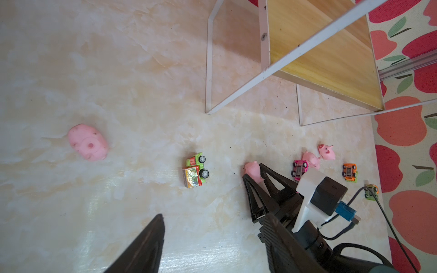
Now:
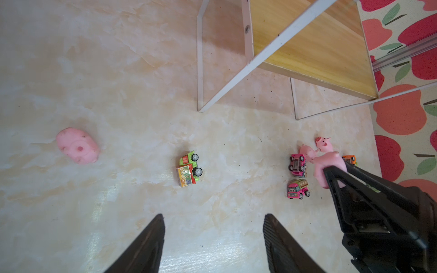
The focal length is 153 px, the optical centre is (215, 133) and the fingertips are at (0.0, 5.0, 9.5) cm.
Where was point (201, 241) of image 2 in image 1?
[204, 243]
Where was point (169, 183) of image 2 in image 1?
[175, 183]
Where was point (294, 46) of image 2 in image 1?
[308, 55]
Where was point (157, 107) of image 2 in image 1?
[166, 107]
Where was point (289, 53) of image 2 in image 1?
[303, 62]
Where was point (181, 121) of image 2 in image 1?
[188, 122]
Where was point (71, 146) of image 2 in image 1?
[82, 142]
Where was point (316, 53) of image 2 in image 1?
[328, 63]
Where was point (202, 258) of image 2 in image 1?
[205, 260]
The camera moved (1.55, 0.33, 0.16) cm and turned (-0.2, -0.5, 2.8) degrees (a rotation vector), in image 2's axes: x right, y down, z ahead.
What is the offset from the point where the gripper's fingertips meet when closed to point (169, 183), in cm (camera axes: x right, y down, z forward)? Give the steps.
Match in image 1: (175, 183)
Lens distortion: small
Without the rotation = (175, 183) rotated by (0.2, 0.5, -2.8) degrees = (179, 184)
Parallax in x = 179 - 169 = 10 px
Pixels from centre = 179 - 215 = -36 px
Depth = (focal length × move right - pixels from centre × move ahead) / parallax = (153 × 1.55 - (-36) × 0.16) / 10 = (237.15 - (-5.76)) / 10 = 242.91 / 10 = 24.3 cm
Right of the camera ≈ -7.2 cm
Down from the camera ≈ 7.4 cm
From the fingertips = (right, down, depth) - fingertips = (-7.2, 7.4, 24.3) - (0.0, 5.0, 9.5) = (-7.2, 2.4, 14.8) cm
Between the fingers? no
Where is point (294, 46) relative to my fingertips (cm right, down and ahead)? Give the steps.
Match in image 1: (308, 55)
Lens distortion: small
Without the rotation = (308, 55) rotated by (0.2, 0.5, -2.8) degrees = (306, 49)
Parallax in x = 306 - 294 = 12 px
Pixels from centre = 306 - 215 = 91 px
Depth = (focal length × move right - pixels from centre × move ahead) / parallax = (153 × 1.55 - 91 × 0.16) / 12 = (237.15 - 14.56) / 12 = 222.59 / 12 = 18.5 cm
Right of the camera ≈ 9.6 cm
Down from the camera ≈ -9.9 cm
From the fingertips = (right, down, depth) - fingertips = (9.6, -9.9, 18.5) - (0.0, 5.0, 9.5) = (9.6, -14.9, 9.0) cm
Between the fingers? no
